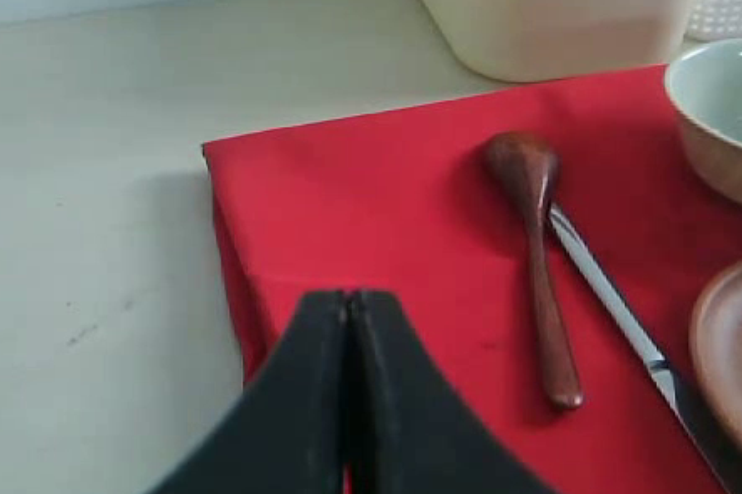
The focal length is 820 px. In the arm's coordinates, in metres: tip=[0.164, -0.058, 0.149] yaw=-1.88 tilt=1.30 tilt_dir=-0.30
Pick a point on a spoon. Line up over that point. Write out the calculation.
Spoon: at (543, 270)
Spot straight below the gripper: below the picture
Gap right in the picture ≈ 0.081 m
Gap up in the picture ≈ 0.186 m
Picture right, in the arm's axes = (cos(yaw), sin(yaw)) = (cos(-1.88), sin(-1.88)) = (-0.304, -0.953)
Picture up, in the arm's axes = (-sin(yaw), cos(yaw)) = (0.953, -0.304)
Move = gap right * picture right + gap up * picture up = 0.081 * (-0.304, -0.953) + 0.186 * (0.953, -0.304) = (0.153, -0.134) m
Goal = tip + move = (0.164, -0.058) + (0.153, -0.134) = (0.317, -0.192) m
Distance to move = sqrt(0.153^2 + (-0.134)^2) = 0.203 m
Lined up to begin with (within 0.02 m)? 0.203 >= 0.02, so no
